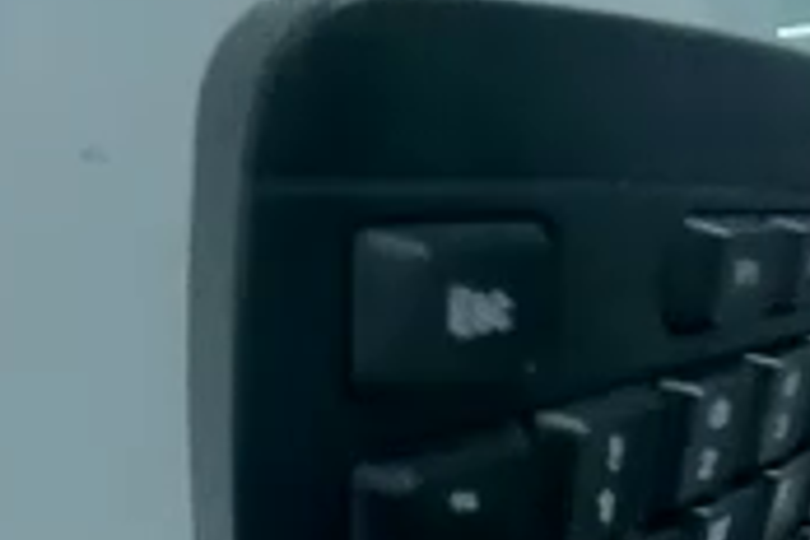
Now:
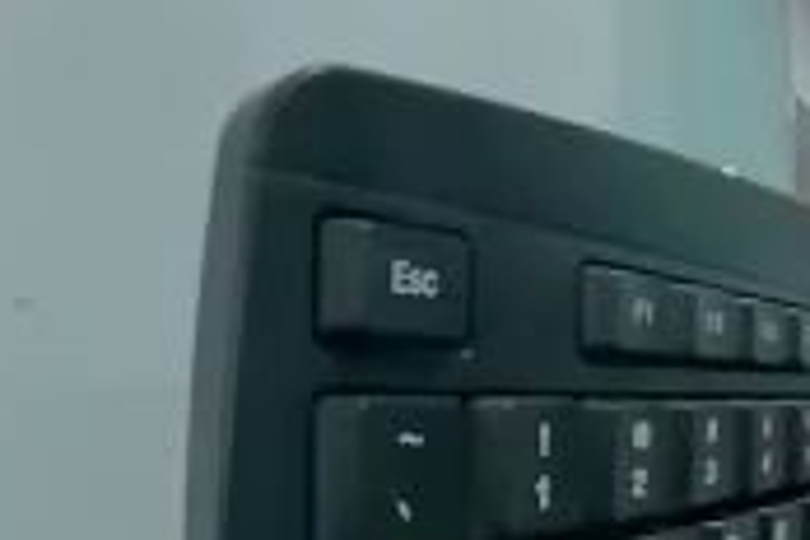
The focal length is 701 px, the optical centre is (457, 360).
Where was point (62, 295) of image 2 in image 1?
[130, 147]
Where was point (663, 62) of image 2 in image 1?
out of view
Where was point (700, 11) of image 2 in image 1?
out of view
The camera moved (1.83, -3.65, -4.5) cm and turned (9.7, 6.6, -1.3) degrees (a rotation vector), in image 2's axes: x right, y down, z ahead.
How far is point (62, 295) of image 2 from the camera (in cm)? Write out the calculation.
In image 1: (130, 147)
Lens distortion: too large to triangulate
Depth by eye ≈ 58.0 cm
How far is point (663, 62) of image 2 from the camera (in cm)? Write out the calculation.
In image 1: out of view, so can't triangulate
Depth by eye ≈ 133.4 cm
